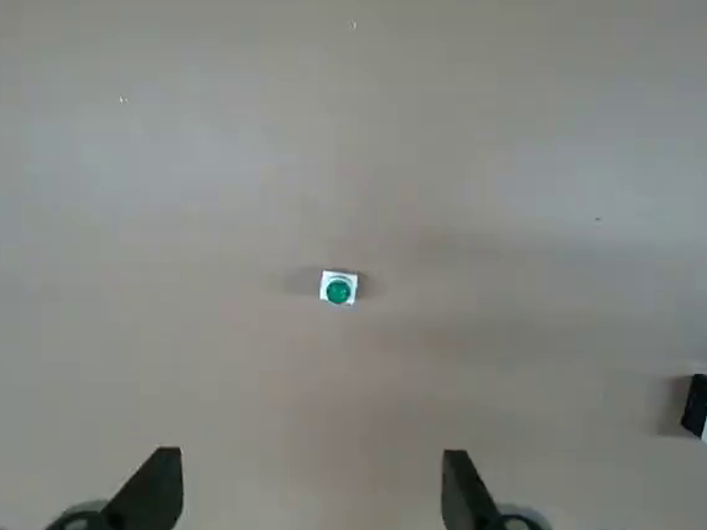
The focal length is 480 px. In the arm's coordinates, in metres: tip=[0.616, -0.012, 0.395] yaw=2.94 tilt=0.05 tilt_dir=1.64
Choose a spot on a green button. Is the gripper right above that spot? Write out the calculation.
Green button: at (339, 290)
Spot straight below the gripper: (332, 296)
Offset right in the image ≈ 0.007 m
Offset up in the image ≈ 0.005 m
Image right, in the arm's axes = (cos(yaw), sin(yaw)) = (cos(2.94), sin(2.94)) = (-0.980, 0.200)
Image up, in the arm's axes = (-sin(yaw), cos(yaw)) = (-0.200, -0.980)
Move = offset right * image right + offset up * image up = 0.007 * (-0.980, 0.200) + 0.005 * (-0.200, -0.980) = (-0.008, -0.003) m
New position = tip + move = (0.616, -0.012) + (-0.008, -0.003) = (0.608, -0.015) m
Length of the move = sqrt((-0.008)^2 + (-0.003)^2) = 0.009 m
Lined up (within 0.02 m)? 0.009 < 0.02, so yes
